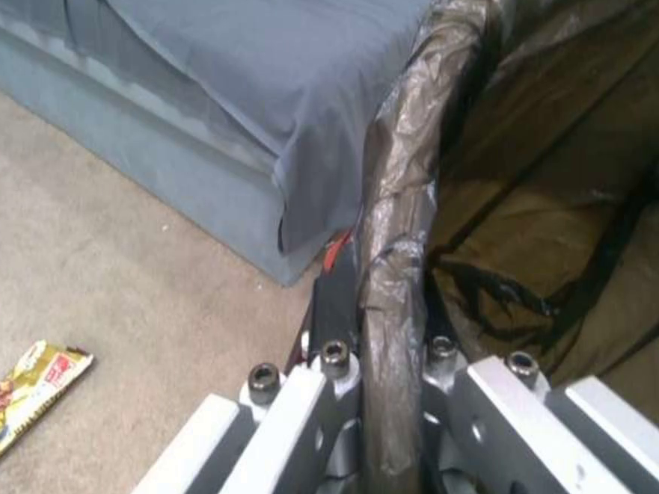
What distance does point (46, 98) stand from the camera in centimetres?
86.0

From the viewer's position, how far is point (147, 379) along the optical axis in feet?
1.780

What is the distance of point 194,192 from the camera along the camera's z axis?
699mm

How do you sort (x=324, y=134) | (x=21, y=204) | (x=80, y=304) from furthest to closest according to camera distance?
(x=21, y=204), (x=80, y=304), (x=324, y=134)

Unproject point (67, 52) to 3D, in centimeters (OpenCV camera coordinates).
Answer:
(-49.6, -27.6, 70.1)

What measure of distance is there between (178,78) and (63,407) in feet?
1.247

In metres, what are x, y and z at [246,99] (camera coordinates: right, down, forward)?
(-0.110, -0.145, 0.487)

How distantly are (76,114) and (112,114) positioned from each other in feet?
0.534

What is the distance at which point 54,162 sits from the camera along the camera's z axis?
2.723ft

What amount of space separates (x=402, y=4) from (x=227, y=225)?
467mm

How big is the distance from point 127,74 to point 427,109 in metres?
0.649

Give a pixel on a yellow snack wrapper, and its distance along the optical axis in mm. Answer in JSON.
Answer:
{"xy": [22, 400], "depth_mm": 482}

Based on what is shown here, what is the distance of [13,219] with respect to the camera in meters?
0.707

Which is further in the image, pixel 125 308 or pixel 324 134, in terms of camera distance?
pixel 125 308

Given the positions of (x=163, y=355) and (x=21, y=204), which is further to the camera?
(x=21, y=204)

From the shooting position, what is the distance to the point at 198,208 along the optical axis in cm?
71.7

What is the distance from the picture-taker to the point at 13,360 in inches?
21.09

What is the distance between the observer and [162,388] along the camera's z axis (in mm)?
540
